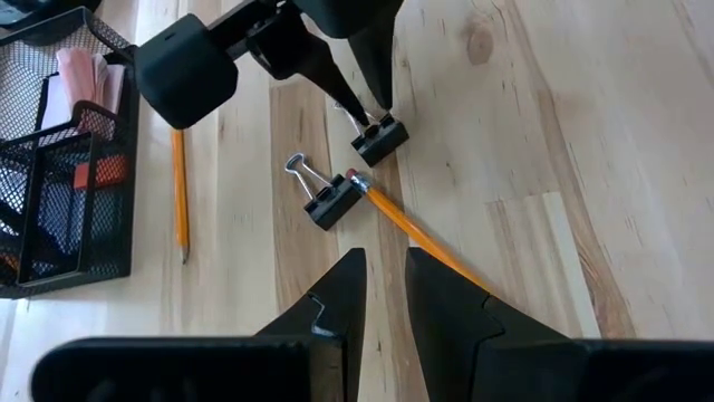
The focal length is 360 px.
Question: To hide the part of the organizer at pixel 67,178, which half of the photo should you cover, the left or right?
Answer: left

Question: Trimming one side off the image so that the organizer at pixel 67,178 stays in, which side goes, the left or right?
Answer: right

